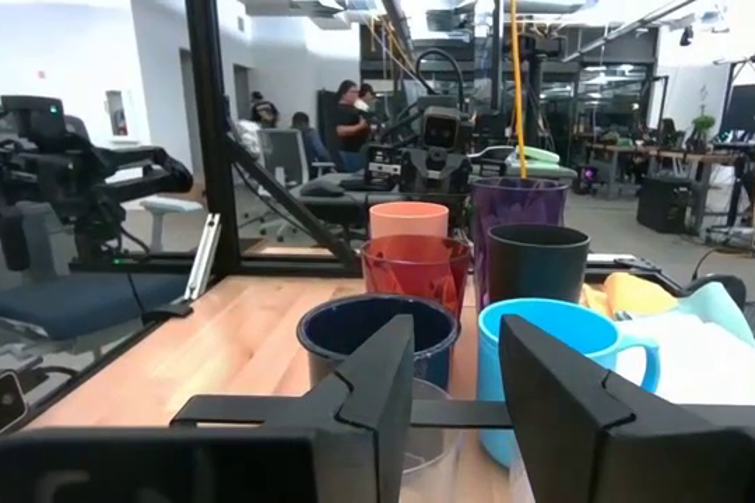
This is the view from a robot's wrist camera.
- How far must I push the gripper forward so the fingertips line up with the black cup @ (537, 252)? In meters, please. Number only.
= 0.202
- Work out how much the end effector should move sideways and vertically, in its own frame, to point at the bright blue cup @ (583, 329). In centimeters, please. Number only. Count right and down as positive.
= [+10.0, +9.7]
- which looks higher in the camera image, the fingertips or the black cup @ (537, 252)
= the black cup @ (537, 252)
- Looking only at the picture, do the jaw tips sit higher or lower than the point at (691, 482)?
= higher
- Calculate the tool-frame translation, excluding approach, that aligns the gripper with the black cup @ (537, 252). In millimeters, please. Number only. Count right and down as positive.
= [+72, +53]
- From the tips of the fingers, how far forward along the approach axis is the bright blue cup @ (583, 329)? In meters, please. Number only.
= 0.171
